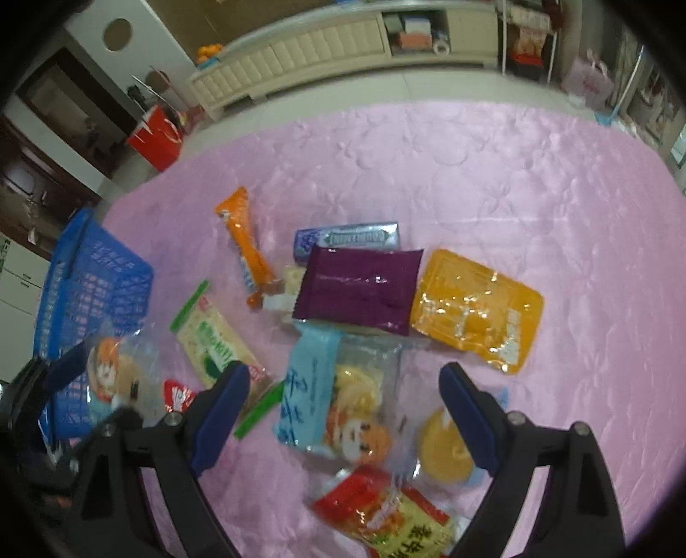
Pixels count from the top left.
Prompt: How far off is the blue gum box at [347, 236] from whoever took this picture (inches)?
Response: 7.2 in

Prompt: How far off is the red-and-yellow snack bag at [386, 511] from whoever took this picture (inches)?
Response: 4.7 in

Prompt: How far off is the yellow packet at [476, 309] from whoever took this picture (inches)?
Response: 6.1 in

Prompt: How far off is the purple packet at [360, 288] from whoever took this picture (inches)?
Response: 6.4 in

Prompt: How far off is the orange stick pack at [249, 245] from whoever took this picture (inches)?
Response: 7.8 in

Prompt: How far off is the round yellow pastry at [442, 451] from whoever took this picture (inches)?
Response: 4.7 in

